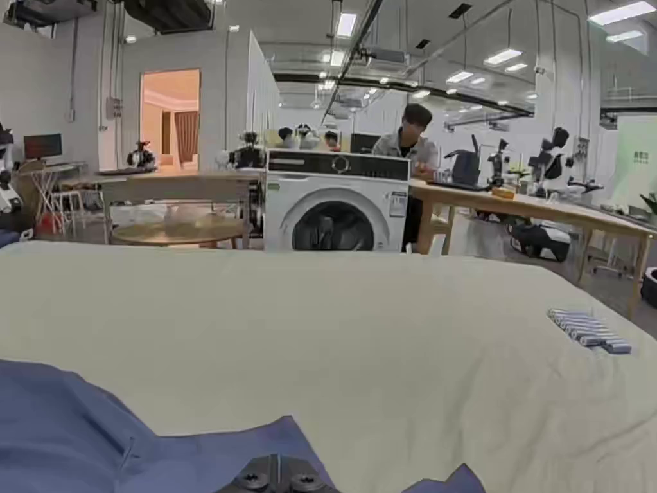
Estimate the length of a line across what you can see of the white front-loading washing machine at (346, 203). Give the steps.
Actual size ≈ 58.1 cm
Edges: (265, 199), (406, 206)
Apparent size = sqrt((406 - 265)^2 + (206 - 199)^2) = 141 px
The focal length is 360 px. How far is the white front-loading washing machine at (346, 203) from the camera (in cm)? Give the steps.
Depth = focal length * actual size / apparent size = 360 * 58.1 / 141 = 148.3 cm
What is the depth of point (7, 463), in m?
0.265
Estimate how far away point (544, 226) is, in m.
3.455
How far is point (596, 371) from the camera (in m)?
0.431
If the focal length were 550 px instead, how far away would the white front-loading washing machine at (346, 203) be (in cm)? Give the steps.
Depth = focal length * actual size / apparent size = 550 * 58.1 / 141 = 226.6 cm
